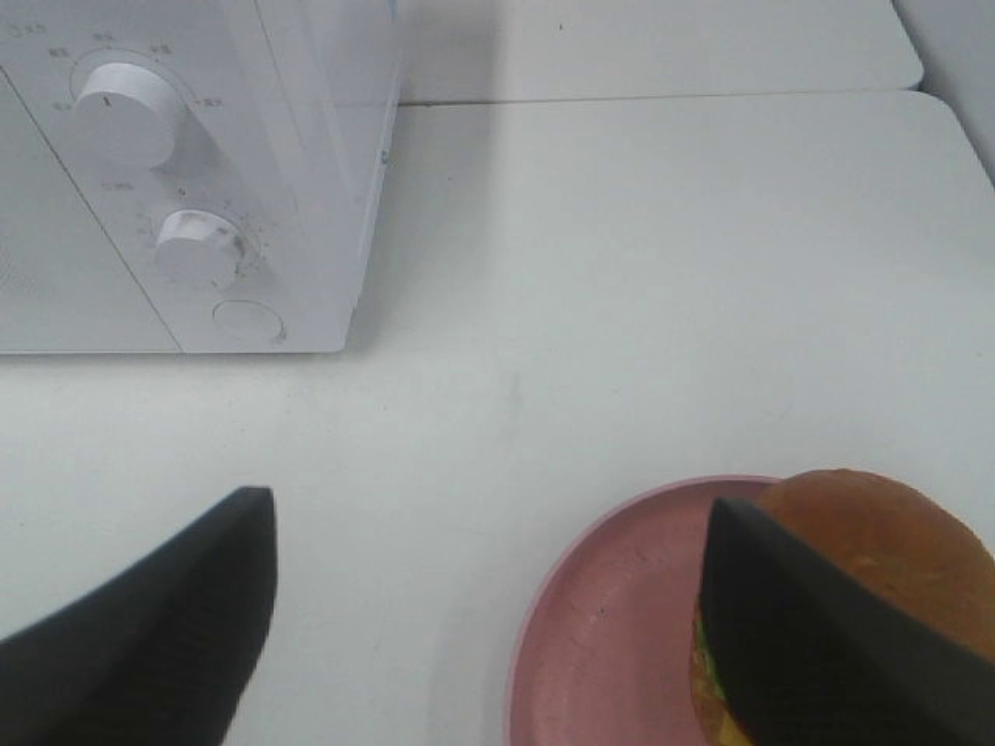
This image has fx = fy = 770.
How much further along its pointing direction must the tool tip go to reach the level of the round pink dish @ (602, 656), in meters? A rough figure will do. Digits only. 0.16
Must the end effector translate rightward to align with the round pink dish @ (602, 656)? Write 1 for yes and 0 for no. 1
